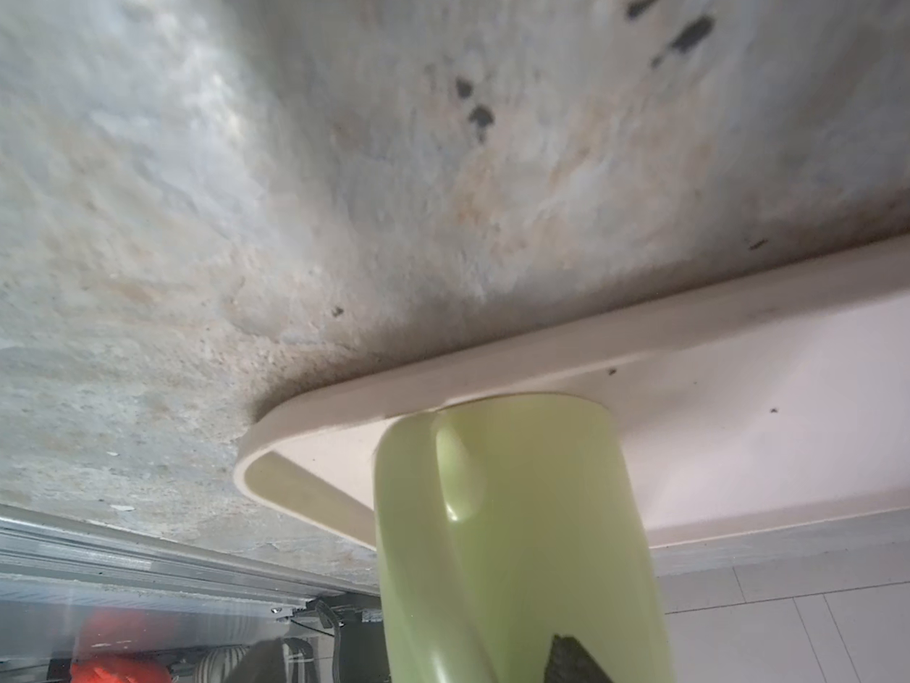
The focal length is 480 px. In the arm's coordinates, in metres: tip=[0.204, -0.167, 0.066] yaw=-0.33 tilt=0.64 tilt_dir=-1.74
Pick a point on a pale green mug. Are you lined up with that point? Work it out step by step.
Pale green mug: pixel (515, 560)
Spot straight below the gripper: (382, 373)
Offset right in the image: about 0.025 m
Offset up in the image: about -0.008 m
Image right, in the arm's axes = (cos(yaw), sin(yaw)) = (cos(-0.33), sin(-0.33)) = (0.946, -0.324)
Image up, in the arm's axes = (-sin(yaw), cos(yaw)) = (0.324, 0.946)
Move = offset right * image right + offset up * image up = 0.025 * (0.946, -0.324) + (-0.008) * (0.324, 0.946) = (0.021, -0.016) m
Target = tip + move = (0.204, -0.167) + (0.021, -0.016) = (0.225, -0.183) m
Length of the move = sqrt(0.021^2 + (-0.016)^2) = 0.026 m
Lined up (within 0.02 m)? 0.026 >= 0.02, so no
